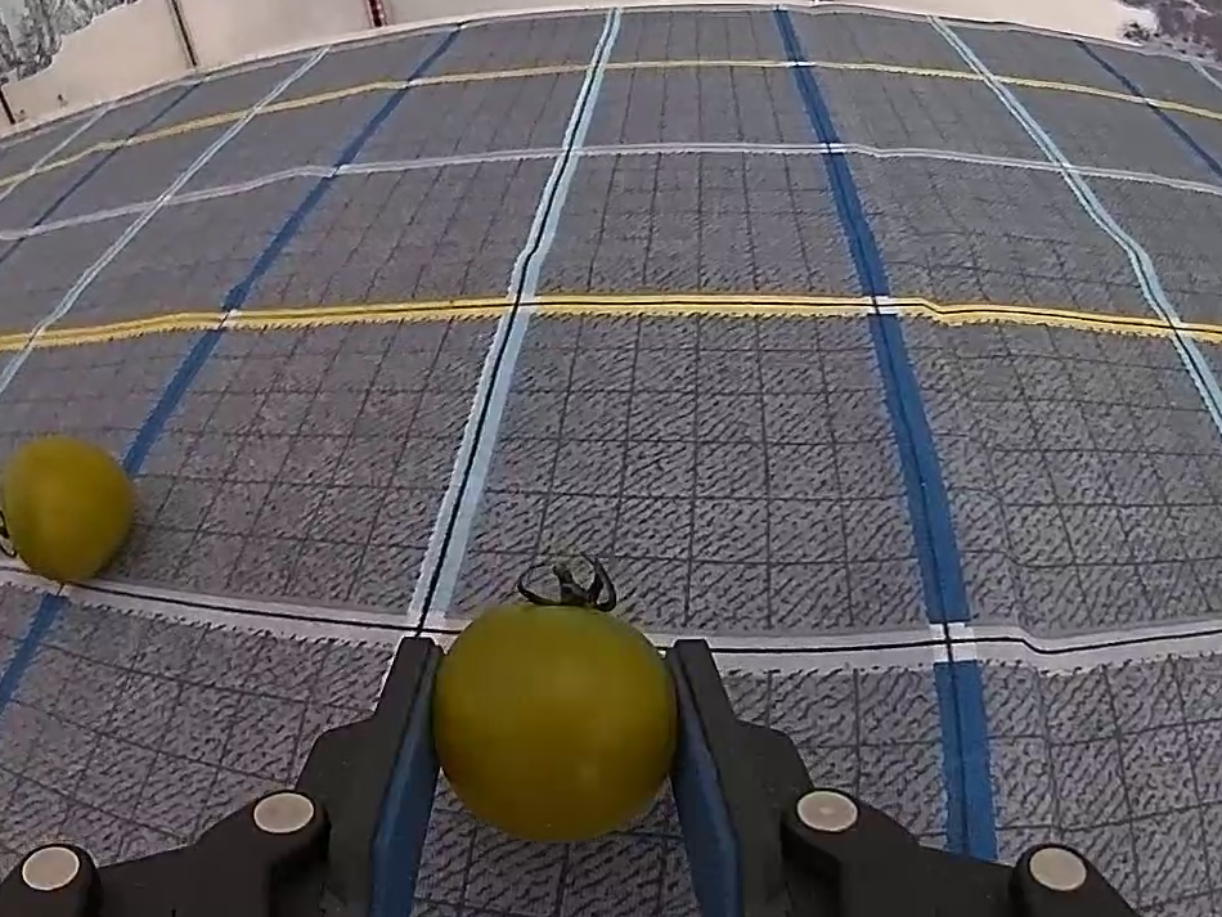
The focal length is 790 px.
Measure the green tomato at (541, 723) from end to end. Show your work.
Actual size: about 3.2 cm
Endpoints: (452, 783), (655, 648)
Size in the image = sqrt((655 - 452)^2 + (783 - 648)^2) = 244 px
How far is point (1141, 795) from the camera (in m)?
0.10
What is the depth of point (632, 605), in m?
0.15
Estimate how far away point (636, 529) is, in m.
0.17
